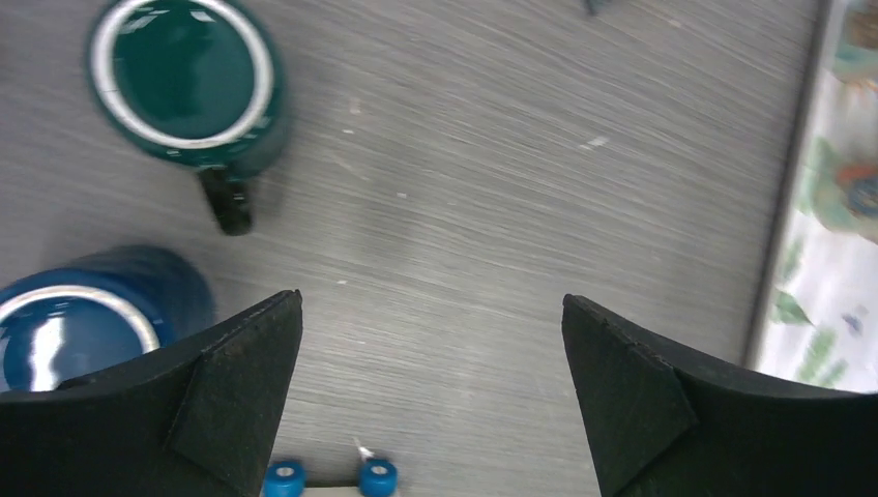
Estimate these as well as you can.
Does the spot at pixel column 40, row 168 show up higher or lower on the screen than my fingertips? Higher
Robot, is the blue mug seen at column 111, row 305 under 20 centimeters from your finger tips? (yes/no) Yes
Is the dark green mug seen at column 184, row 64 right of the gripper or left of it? Left
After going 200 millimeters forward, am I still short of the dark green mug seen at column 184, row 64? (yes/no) No
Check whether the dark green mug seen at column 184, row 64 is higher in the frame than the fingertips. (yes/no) Yes
